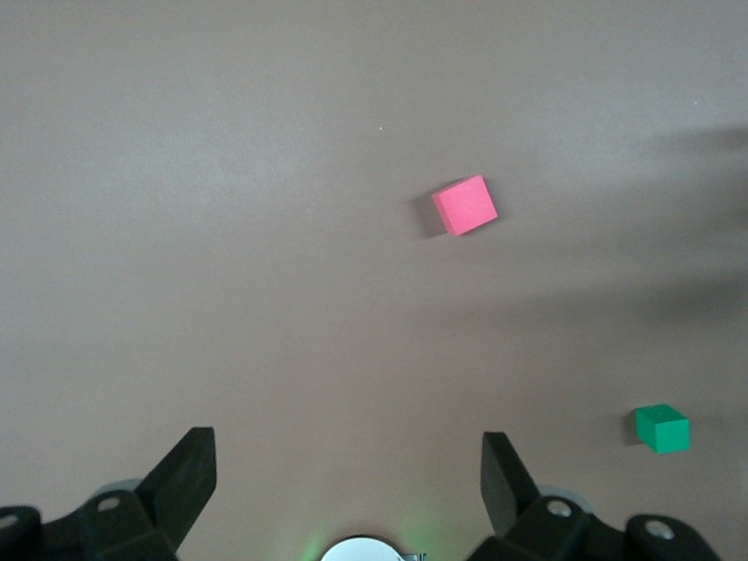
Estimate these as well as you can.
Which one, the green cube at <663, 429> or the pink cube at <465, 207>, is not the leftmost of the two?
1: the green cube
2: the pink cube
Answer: 1
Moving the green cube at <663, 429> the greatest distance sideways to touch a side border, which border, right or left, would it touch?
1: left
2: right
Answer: 1
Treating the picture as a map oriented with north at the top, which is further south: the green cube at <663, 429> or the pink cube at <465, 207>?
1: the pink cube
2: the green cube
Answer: 2
